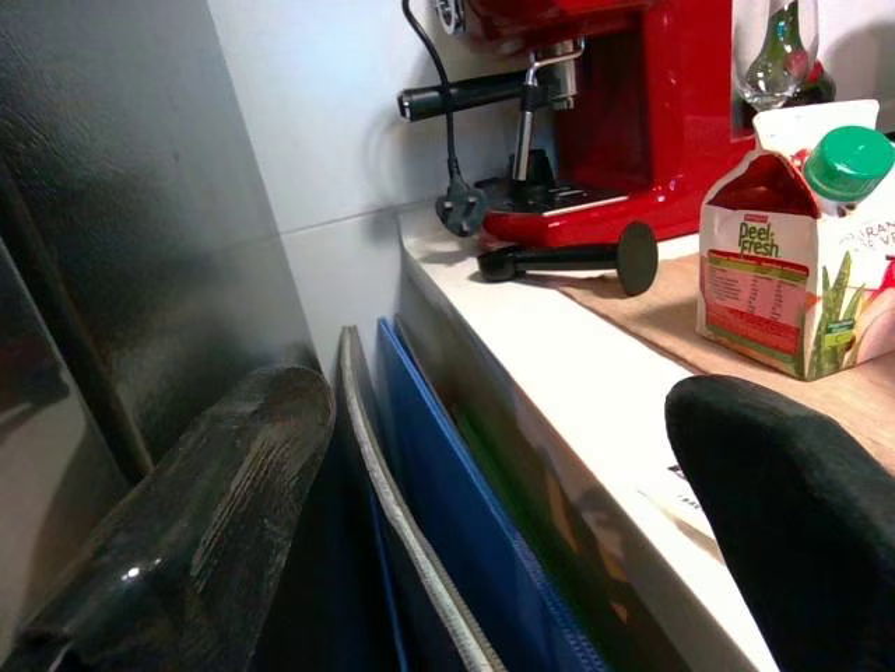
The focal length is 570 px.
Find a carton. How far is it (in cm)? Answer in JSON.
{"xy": [797, 279], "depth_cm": 23.0}
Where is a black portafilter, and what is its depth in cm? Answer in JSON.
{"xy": [632, 255], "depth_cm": 35.9}
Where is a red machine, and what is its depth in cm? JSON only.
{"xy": [632, 73], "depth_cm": 47.1}
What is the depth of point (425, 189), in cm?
65.0
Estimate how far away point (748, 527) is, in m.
0.080
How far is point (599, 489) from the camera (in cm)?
20.7
